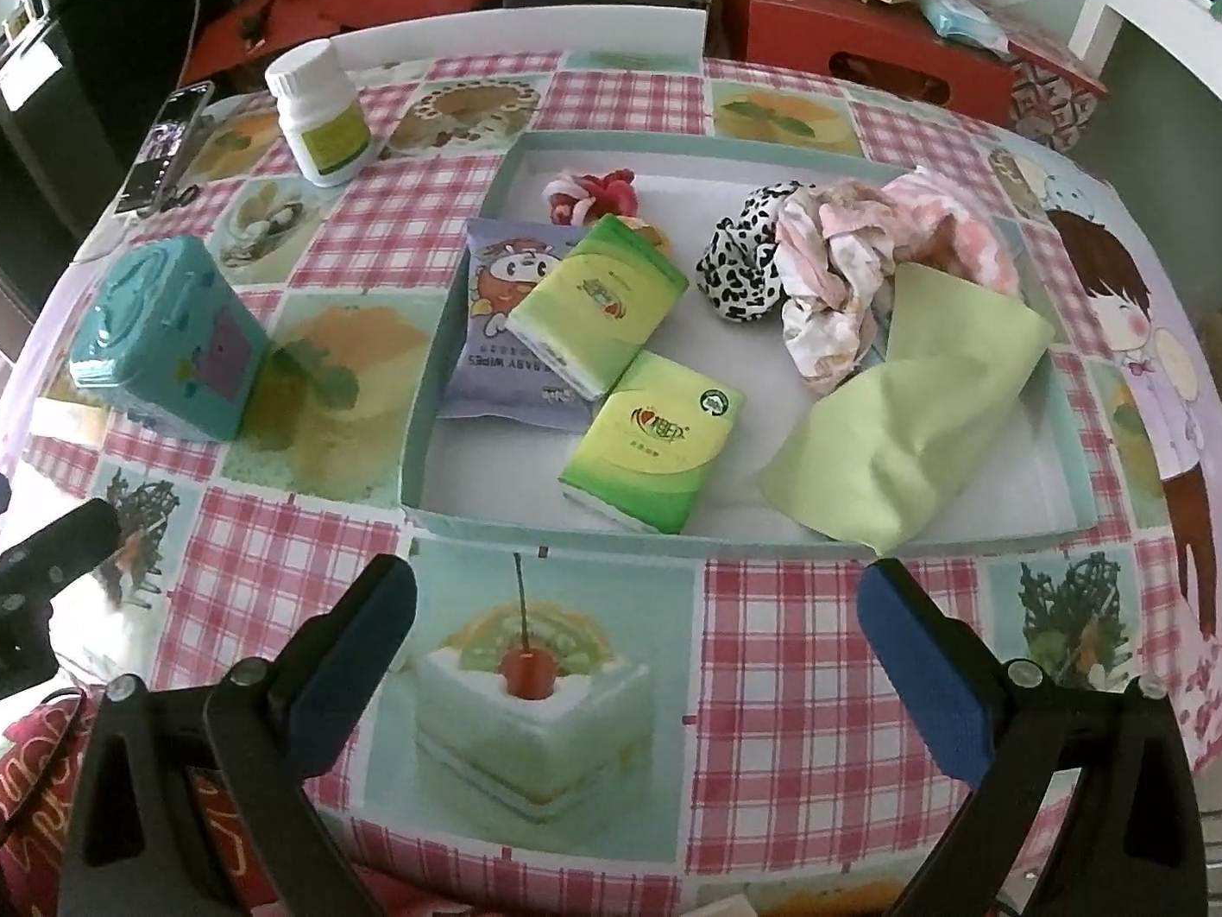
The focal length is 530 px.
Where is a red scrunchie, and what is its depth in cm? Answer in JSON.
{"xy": [593, 194], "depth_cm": 26.1}
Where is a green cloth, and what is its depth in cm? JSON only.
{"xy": [908, 434], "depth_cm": 18.1}
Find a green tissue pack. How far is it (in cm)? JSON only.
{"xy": [653, 439], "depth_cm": 18.8}
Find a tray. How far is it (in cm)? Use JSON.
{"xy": [623, 544], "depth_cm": 18.5}
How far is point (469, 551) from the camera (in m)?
0.194
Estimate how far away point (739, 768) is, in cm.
15.1
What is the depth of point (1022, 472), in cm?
20.5
